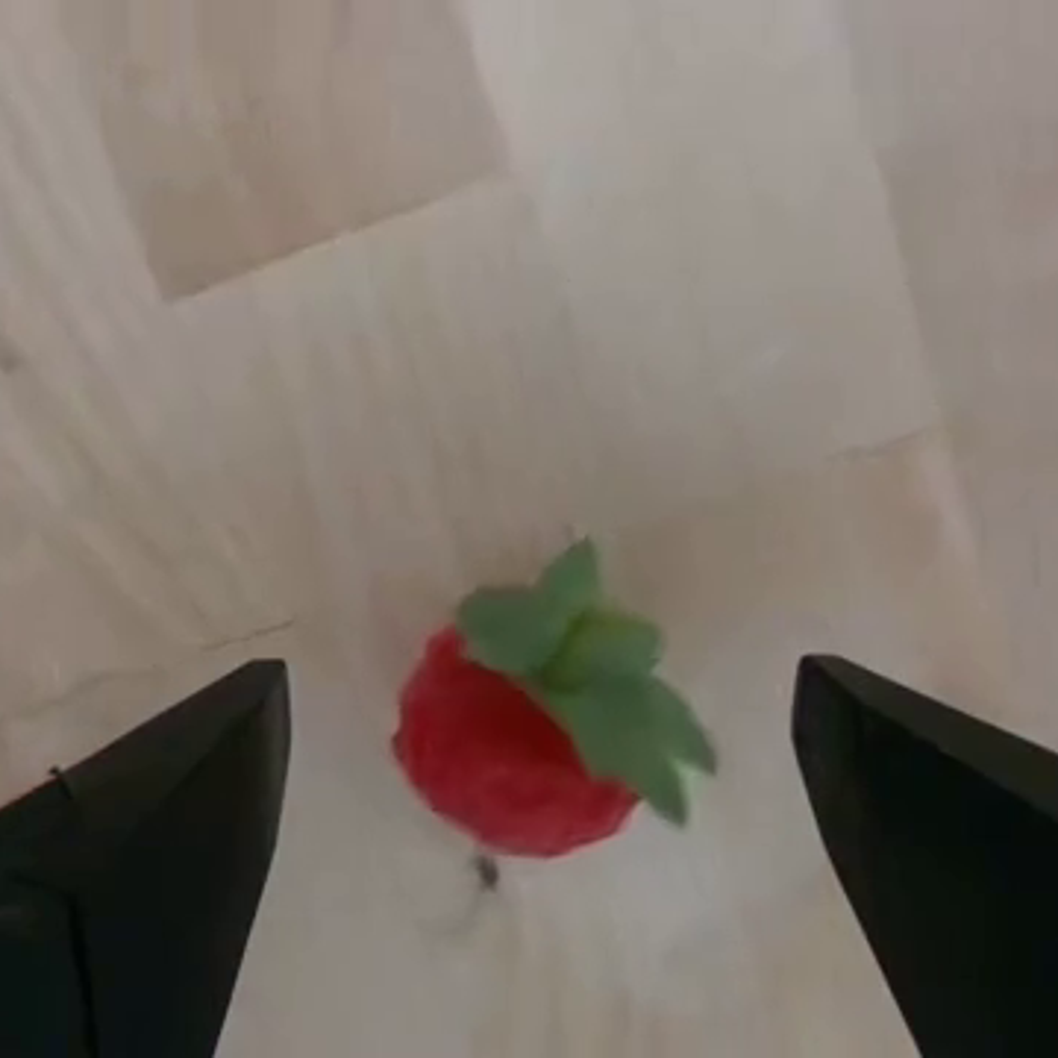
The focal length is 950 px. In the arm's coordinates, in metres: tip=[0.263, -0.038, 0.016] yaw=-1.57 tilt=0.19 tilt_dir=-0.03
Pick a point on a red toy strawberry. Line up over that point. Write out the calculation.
Red toy strawberry: at (551, 736)
Going straight down, the gripper lands at: (530, 663)
Offset right in the image ~ 0.003 m
Offset up in the image ~ -0.009 m
Image right, in the arm's axes = (cos(yaw), sin(yaw)) = (cos(-1.57), sin(-1.57)) = (0.001, -1.000)
Image up, in the arm's axes = (-sin(yaw), cos(yaw)) = (1.000, 0.001)
Move = offset right * image right + offset up * image up = 0.003 * (0.001, -1.000) + (-0.009) * (1.000, 0.001) = (-0.009, -0.003) m
New position = tip + move = (0.263, -0.038) + (-0.009, -0.003) = (0.254, -0.041) m
Distance to move = sqrt((-0.009)**2 + (-0.003)**2) = 0.009 m
Lined up already (within 0.02 m)? 0.009 < 0.02, so yes
